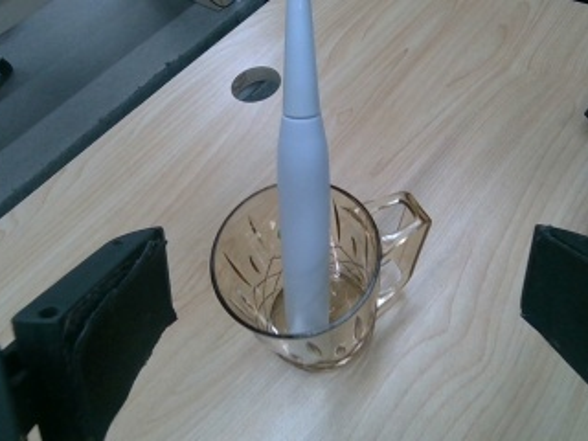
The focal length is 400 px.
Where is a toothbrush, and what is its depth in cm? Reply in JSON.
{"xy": [304, 166], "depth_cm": 16.3}
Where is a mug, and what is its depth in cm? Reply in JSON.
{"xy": [375, 252], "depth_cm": 17.6}
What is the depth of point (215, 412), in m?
0.24
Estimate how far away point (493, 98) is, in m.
0.34
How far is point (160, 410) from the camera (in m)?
0.25
